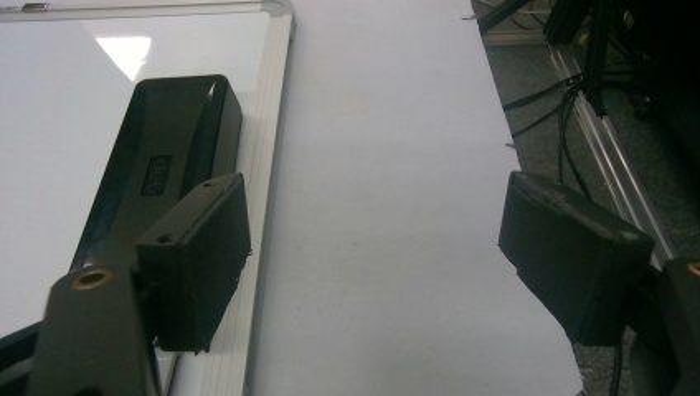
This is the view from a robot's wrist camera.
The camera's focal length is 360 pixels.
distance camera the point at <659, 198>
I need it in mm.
939 mm
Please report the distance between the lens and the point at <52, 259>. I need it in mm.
179 mm
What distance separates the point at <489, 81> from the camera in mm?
239 mm
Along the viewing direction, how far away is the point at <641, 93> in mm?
1054 mm
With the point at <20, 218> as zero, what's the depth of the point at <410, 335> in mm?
-32 mm
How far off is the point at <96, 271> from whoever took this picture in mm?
68 mm
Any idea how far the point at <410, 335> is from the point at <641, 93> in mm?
1280 mm
